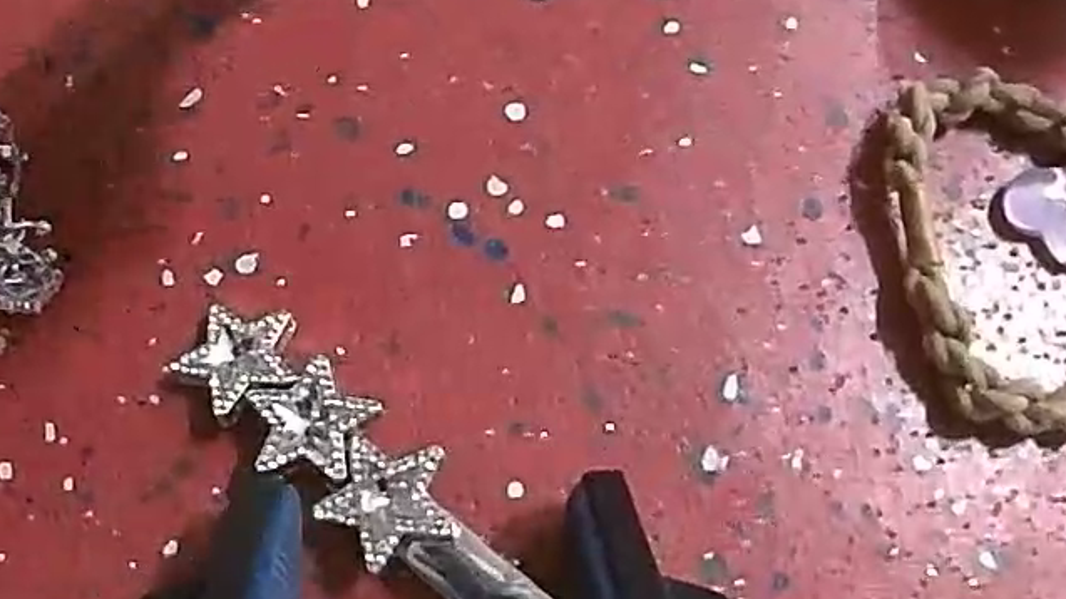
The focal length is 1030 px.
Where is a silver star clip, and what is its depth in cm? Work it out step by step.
Location: (308, 419)
Opposite edges: (252, 394), (354, 444)
Span in pixels = sqrt((354 - 252)**2 + (444 - 394)**2) = 114 px
True span ~ 1.5 cm
Depth = focal length * true span / span in pixels = 1030 * 1.5 / 114 = 13.6 cm
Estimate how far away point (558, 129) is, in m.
0.151
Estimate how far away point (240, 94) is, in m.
0.155
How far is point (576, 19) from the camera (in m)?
0.160
